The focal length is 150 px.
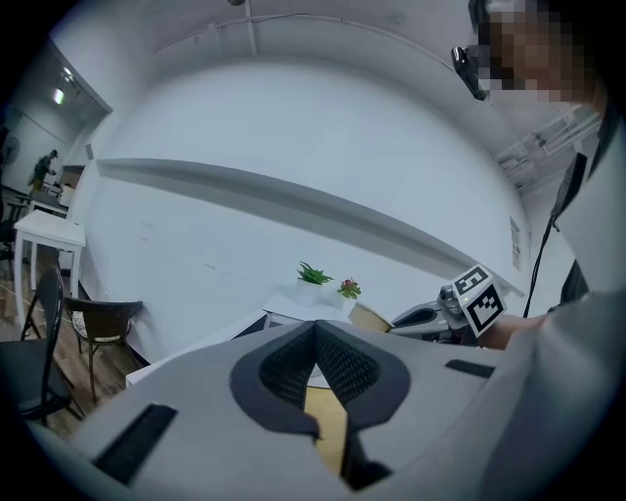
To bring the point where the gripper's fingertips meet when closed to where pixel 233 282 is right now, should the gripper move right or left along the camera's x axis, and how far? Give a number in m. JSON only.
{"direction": "left", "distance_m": 0.432}

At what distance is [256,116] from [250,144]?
237 mm

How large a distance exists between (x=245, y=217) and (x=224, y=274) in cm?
32.6

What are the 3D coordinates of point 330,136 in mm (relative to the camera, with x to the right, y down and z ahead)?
(83, -621, 687)

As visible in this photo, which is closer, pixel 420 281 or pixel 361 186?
pixel 361 186

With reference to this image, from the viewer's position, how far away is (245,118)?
2.139ft

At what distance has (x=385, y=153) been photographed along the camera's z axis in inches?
28.19

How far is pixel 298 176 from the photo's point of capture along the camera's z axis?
2.090 feet

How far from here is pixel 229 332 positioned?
23.0cm

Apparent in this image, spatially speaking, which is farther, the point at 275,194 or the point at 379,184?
the point at 275,194

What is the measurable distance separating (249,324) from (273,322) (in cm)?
15.4

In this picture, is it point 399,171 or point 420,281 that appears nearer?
point 399,171

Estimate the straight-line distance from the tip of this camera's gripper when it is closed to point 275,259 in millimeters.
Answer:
670

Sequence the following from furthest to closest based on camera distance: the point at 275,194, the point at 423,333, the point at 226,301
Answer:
the point at 275,194, the point at 226,301, the point at 423,333

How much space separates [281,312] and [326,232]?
495 mm

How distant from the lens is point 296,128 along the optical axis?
672mm

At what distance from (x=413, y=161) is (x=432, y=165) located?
0.19 meters

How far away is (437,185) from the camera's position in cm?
74.6

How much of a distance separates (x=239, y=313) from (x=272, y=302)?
342 mm

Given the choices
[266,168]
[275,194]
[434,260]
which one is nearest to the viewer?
[266,168]

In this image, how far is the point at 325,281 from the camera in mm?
620

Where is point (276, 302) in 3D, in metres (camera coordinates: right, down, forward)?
(-0.138, 0.190, 0.506)

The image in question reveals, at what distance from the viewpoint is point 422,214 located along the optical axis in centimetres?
69.4

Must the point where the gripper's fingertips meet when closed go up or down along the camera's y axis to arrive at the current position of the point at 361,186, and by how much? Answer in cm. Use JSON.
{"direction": "up", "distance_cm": 36.3}

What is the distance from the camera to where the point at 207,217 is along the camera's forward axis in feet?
2.39

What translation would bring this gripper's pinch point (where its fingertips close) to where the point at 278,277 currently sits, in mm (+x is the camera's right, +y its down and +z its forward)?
(-195, 86, 627)

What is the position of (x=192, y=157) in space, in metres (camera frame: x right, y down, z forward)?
(-0.675, -0.515, 0.595)
